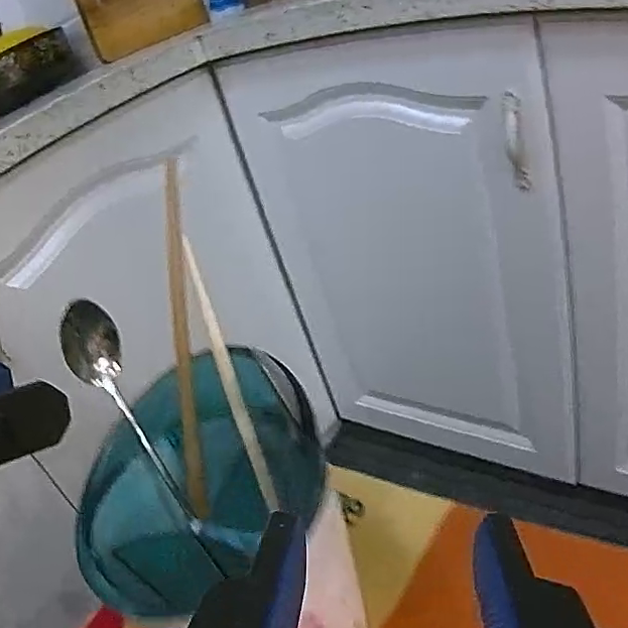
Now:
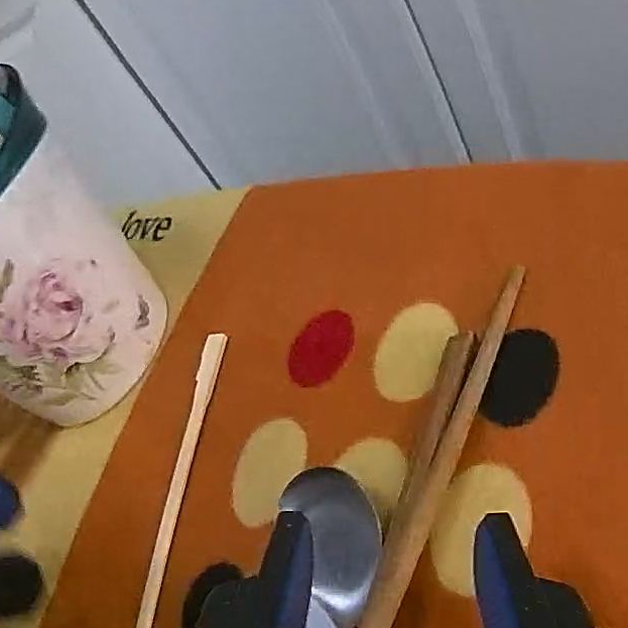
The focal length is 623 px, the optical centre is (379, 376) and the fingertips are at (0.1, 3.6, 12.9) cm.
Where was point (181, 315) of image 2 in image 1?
out of view
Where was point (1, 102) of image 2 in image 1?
[255, 383]
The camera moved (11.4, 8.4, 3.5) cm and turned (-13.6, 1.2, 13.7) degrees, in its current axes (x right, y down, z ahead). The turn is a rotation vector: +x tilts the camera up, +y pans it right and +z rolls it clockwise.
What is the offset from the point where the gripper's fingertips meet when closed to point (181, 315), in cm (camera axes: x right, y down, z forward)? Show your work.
Match in image 1: out of view, so can't triangulate
Depth by eye ~ 29.2 cm
Right of the camera ~ -9.6 cm
Down from the camera ~ -3.0 cm
From the fingertips = (right, down, depth) - fingertips = (-9.6, -3.0, 29.2) - (0.1, 3.6, 12.9) = (-9.7, -6.6, 16.3) cm
Between the fingers? no
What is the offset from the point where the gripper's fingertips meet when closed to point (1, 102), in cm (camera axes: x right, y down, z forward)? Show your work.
Match in image 1: (255, 383)
Lens distortion: too large to triangulate
Depth by eye ~ 23.2 cm
Right of the camera ~ -17.7 cm
Down from the camera ~ -12.9 cm
From the fingertips = (right, down, depth) - fingertips = (-17.7, -12.9, 23.2) - (0.1, 3.6, 12.9) = (-17.8, -16.5, 10.3) cm
Between the fingers? no
